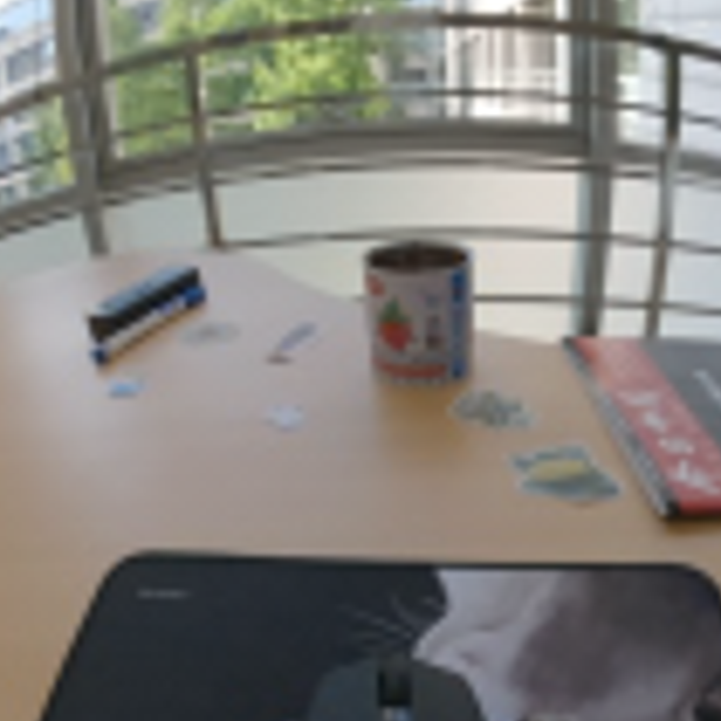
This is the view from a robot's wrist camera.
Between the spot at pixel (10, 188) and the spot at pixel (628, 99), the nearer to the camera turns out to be the spot at pixel (628, 99).
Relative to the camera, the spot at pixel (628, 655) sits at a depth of 0.21 meters.
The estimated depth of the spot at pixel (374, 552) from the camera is 0.28 meters.
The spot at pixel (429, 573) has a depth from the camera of 0.26 meters.
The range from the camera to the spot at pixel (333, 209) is 1.70 meters.
